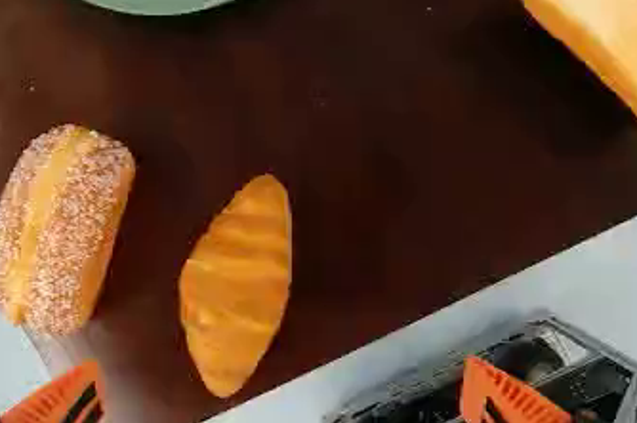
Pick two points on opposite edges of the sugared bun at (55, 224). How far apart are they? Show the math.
Actual size ~ 12.2 cm
Edge pixels: (26, 323), (84, 127)
Apparent size = sqrt((84 - 26)**2 + (323 - 127)**2) = 204 px
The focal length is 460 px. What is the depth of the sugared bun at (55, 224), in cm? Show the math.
Depth = focal length * actual size / apparent size = 460 * 12.2 / 204 = 27.5 cm
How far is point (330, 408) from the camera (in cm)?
109.5
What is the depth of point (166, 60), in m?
0.286
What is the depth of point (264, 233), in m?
0.264
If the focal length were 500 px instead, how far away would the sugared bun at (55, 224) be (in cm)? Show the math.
Depth = focal length * actual size / apparent size = 500 * 12.2 / 204 = 29.9 cm
